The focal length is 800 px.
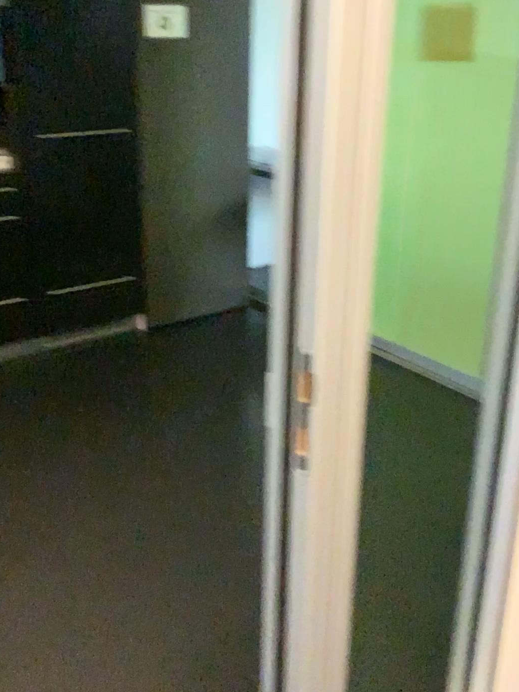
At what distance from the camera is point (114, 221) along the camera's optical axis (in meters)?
3.77

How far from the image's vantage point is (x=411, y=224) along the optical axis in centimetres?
365

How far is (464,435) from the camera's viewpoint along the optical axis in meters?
3.16

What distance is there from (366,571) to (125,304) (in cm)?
202

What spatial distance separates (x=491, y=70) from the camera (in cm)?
315

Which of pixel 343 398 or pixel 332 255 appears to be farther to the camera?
pixel 343 398

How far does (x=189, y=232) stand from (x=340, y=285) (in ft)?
9.99

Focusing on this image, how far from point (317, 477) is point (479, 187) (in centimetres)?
250

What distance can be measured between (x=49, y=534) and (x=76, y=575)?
233 mm

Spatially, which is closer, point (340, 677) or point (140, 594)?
point (340, 677)

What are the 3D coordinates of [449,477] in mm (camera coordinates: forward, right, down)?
(2909, 677, 467)

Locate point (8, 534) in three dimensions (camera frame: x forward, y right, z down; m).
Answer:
(2.53, -0.79, 0.59)

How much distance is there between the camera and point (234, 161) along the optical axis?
13.3 feet

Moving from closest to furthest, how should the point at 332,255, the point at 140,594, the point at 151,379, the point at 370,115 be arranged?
1. the point at 370,115
2. the point at 332,255
3. the point at 140,594
4. the point at 151,379

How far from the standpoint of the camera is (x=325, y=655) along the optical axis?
50.0 inches

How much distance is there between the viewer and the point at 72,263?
371 centimetres

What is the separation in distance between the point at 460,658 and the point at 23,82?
275 centimetres

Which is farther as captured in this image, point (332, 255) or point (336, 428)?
point (336, 428)

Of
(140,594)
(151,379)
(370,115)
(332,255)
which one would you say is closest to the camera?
(370,115)

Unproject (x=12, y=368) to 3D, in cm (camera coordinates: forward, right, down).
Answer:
(362, -113, 10)

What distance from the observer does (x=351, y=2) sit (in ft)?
2.98

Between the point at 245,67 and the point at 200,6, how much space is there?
42 cm

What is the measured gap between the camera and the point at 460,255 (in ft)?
11.5
